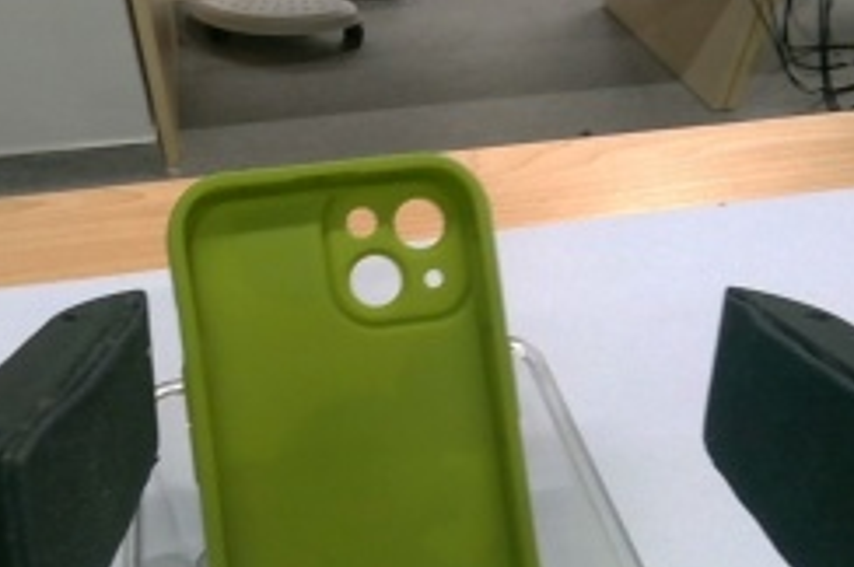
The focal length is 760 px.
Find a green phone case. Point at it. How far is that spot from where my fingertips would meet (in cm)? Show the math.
Where the fingertips would meet: at (417, 340), depth ≈ 11.4 cm
Green phone case: at (362, 449), depth ≈ 18.1 cm
Forward = object depth - fingertip depth = 18.1 - 11.4 = 6.7 cm
Right of the fingertips ≈ -0.7 cm
Down from the fingertips ≈ 3.0 cm
Straight-line distance = √(forward² + right² + down²) = √(6.7² + (-0.7)² + 3.0²) = 7.4 cm
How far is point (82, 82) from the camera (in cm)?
132.3
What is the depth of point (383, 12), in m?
1.967
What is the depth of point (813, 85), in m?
1.599
